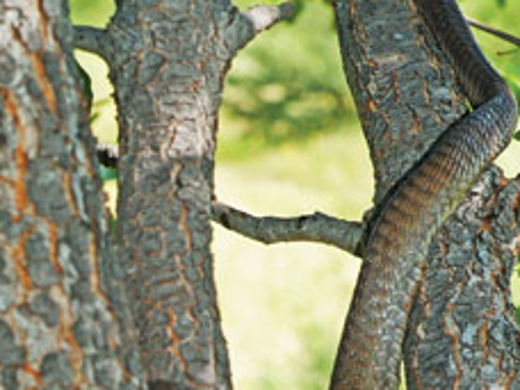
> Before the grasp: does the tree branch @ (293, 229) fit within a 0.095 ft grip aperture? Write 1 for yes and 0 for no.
1
